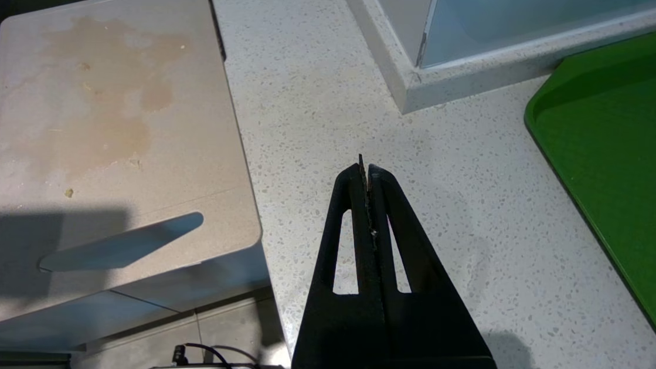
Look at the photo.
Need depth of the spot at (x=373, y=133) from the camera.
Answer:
Somewhere near 15.2 inches.
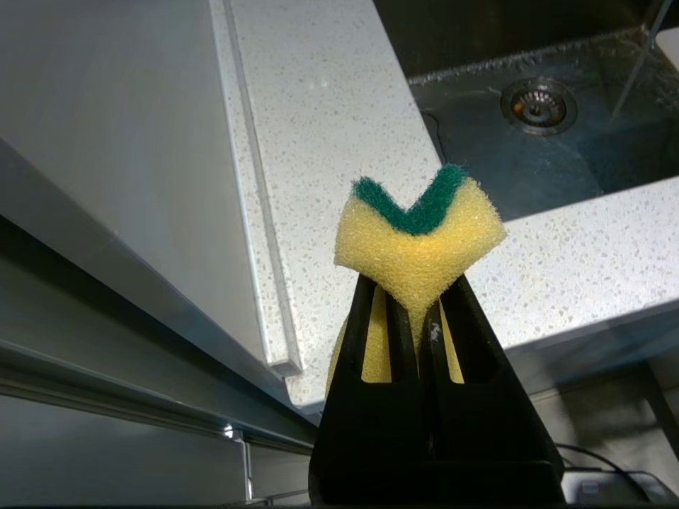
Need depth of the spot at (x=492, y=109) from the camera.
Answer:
Somewhere near 28.6 inches.
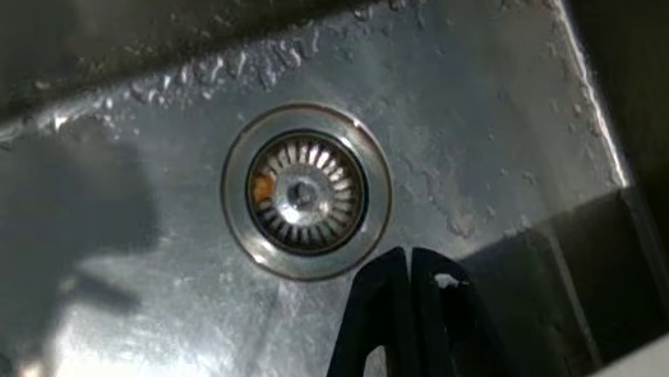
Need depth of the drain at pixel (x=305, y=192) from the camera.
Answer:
Somewhere near 22.1 inches.
